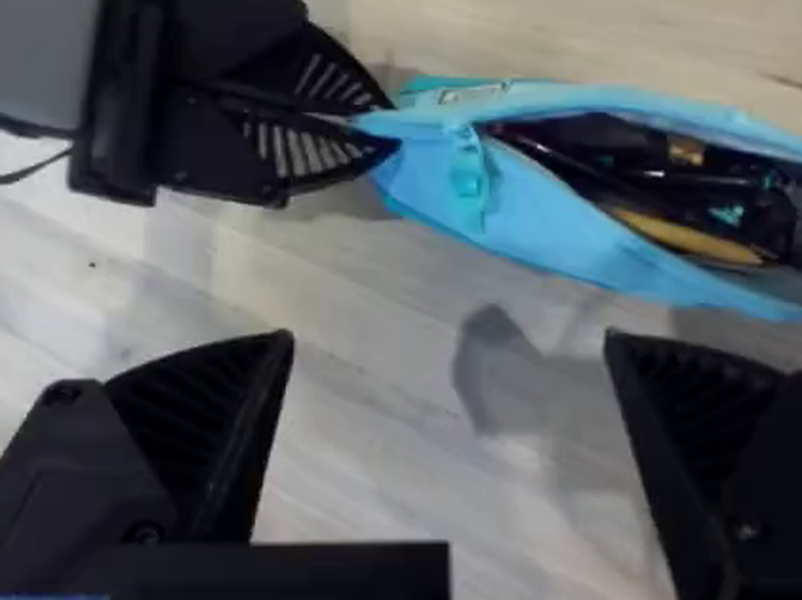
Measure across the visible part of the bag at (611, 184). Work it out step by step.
Real size ~ 8.3 cm
Edge pixels: (590, 280), (633, 89)
Size in pixels = sqrt((633 - 590)**2 + (280 - 89)**2) = 196 px
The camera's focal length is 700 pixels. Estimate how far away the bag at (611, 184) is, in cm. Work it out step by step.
Distance from the camera = focal length * real size / size in pixels = 700 * 8.3 / 196 = 29.6 cm
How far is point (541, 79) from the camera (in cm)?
38.5
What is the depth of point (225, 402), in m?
0.15
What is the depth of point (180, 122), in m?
0.28
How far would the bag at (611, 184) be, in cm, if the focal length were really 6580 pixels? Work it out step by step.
Distance from the camera = focal length * real size / size in pixels = 6580 * 8.3 / 196 = 278.6 cm
